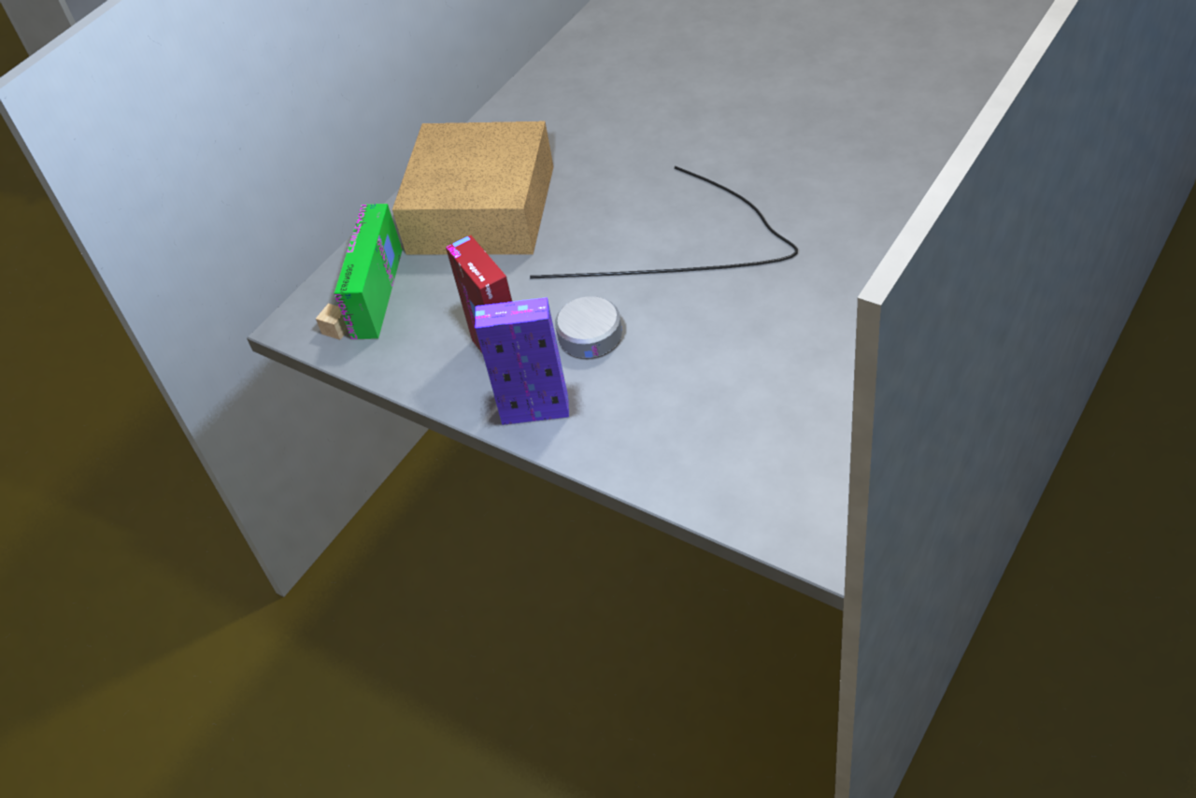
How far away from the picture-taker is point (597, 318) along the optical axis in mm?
1645

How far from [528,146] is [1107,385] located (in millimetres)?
1427

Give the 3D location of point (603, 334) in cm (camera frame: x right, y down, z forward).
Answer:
(0.7, -8.3, 162.6)

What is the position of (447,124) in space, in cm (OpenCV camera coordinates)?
(-22.2, -40.3, 187.3)

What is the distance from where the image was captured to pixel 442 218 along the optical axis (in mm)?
1761

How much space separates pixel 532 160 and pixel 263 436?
2.681 ft

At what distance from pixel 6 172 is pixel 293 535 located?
1775 millimetres

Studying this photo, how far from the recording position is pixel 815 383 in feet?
5.167

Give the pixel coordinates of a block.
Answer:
(332, 322)

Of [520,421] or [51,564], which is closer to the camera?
[520,421]

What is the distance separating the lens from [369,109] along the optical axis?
7.332 feet

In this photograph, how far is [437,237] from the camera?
1.790 meters

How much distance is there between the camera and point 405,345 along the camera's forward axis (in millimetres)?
1705

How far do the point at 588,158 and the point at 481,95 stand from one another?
66.5 centimetres

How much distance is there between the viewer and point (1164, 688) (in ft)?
7.111

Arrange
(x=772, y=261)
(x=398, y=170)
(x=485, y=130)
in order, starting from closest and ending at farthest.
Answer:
(x=772, y=261) < (x=485, y=130) < (x=398, y=170)

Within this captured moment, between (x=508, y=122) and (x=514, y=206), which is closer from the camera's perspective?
(x=514, y=206)

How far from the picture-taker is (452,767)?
2230 millimetres
